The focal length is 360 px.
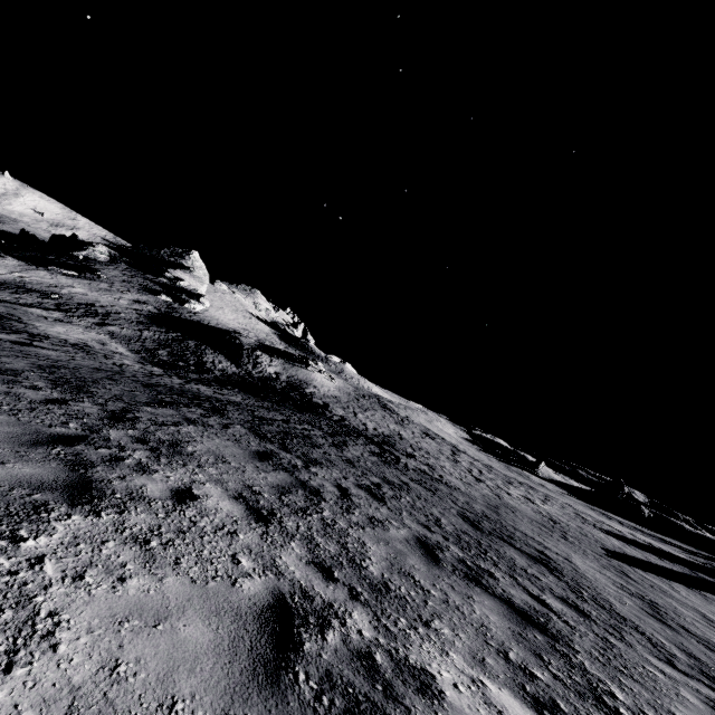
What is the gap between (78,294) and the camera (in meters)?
35.6

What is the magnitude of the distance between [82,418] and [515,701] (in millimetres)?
7231

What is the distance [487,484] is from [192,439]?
17.3 metres

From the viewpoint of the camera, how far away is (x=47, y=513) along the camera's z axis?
299cm

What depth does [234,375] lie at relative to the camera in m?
30.3

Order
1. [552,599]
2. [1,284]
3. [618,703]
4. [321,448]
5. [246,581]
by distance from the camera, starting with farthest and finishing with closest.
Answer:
[1,284] > [321,448] > [552,599] > [618,703] > [246,581]

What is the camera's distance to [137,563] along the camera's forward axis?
9.29 feet

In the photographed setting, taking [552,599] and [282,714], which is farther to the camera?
[552,599]

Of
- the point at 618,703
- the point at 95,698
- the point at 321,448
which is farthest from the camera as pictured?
the point at 321,448

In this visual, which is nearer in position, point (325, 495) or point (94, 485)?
point (94, 485)

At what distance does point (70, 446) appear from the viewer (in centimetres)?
480

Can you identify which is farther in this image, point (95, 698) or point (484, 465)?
point (484, 465)

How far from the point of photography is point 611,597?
7887mm

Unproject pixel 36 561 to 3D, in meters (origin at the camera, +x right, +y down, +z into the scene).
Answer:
(-2.15, 1.37, 2.40)

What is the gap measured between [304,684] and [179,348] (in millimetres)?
33356

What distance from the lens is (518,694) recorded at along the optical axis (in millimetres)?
3273

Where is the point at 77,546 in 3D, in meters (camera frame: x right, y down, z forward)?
(-2.13, 1.44, 2.72)

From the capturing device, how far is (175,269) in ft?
231

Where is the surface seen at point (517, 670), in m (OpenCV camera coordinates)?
(1.63, 3.19, 3.64)

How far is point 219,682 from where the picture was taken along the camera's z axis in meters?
2.08

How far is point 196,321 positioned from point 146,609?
2059 inches

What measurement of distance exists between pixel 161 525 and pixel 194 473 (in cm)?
215

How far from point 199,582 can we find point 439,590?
3331mm
